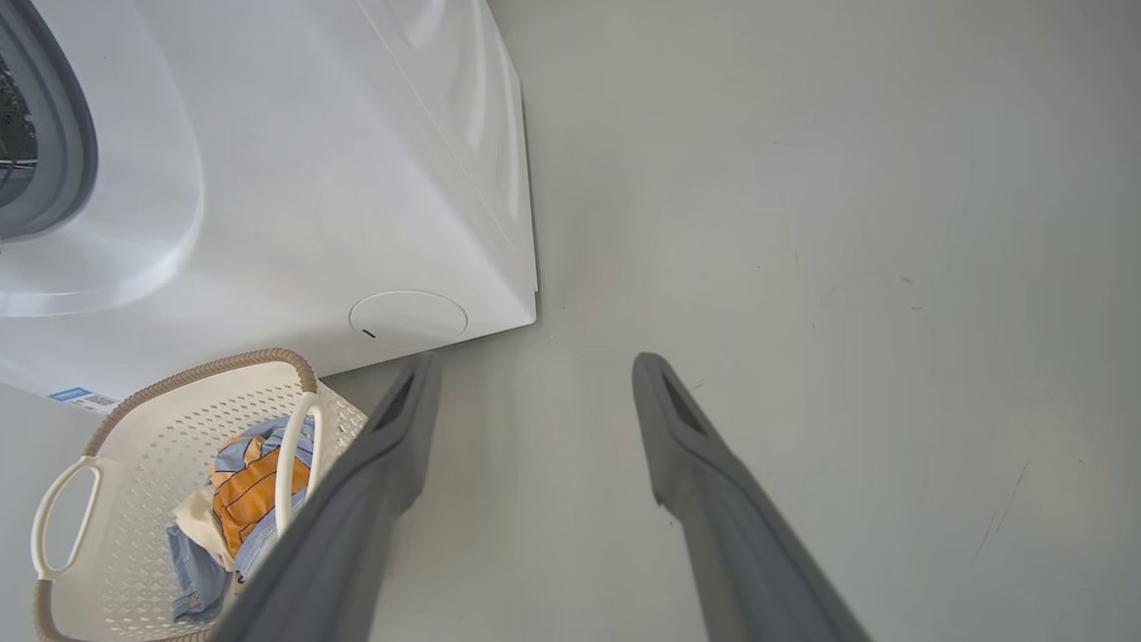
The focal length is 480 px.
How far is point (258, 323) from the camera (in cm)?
43.5
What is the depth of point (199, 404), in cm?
47.0
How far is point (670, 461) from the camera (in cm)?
7.7
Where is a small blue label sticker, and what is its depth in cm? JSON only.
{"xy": [71, 394], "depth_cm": 52.4}
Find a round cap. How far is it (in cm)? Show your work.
Position in the image: (407, 317)
Endpoints: (350, 321), (466, 321)
Size in pixels = 466 - 350 = 116 px
Actual size ~ 10.8 cm
Distance = focal length * actual size / size in pixels = 480 * 10.8 / 116 = 44.7 cm
